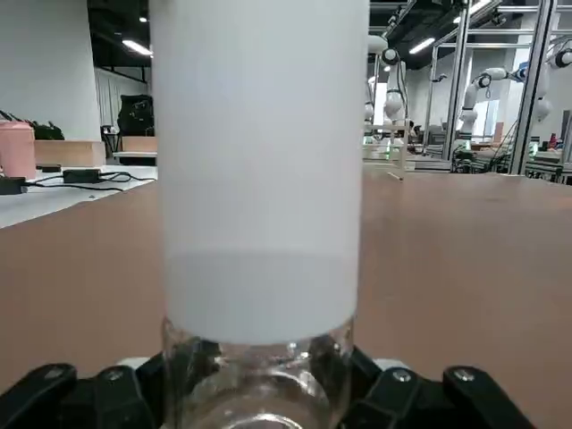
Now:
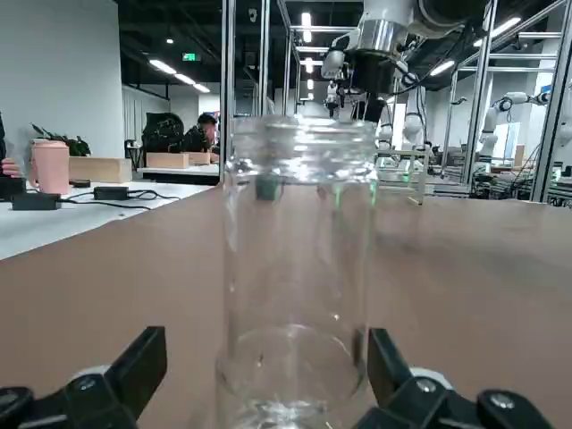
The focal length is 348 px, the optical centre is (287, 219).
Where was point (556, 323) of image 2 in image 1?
[530, 285]
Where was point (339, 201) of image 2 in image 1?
moved
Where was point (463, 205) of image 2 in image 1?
[443, 179]
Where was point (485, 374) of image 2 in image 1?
[459, 336]
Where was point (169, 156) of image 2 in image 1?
[146, 140]
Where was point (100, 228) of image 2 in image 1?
[67, 210]
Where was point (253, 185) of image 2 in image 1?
moved
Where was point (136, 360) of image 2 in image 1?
on the gripper
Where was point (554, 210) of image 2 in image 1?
[530, 182]
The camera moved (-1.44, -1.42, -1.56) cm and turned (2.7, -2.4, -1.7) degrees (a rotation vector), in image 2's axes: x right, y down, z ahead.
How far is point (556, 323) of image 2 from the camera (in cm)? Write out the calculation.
Match in image 1: (530, 285)
Lens distortion: small
With the camera's turn undone = (530, 285) rotated by (-2.7, 2.4, 1.7) degrees = (553, 312)
Shift in y = 312 - 323 = -11 px
Pixels from centre = 312 - 219 = 93 px
Depth = (focal length · move down - pixels from centre · move ahead) / shift = (348 · (-1.42) - 93 · (-1.56)) / (-11) = (-494.16 - (-145.08)) / (-11) = -349.08 / (-11) = 31.7 cm
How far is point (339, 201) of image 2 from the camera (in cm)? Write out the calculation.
Match in image 1: it moved, so can't triangulate
Depth ≈ 10.8 cm
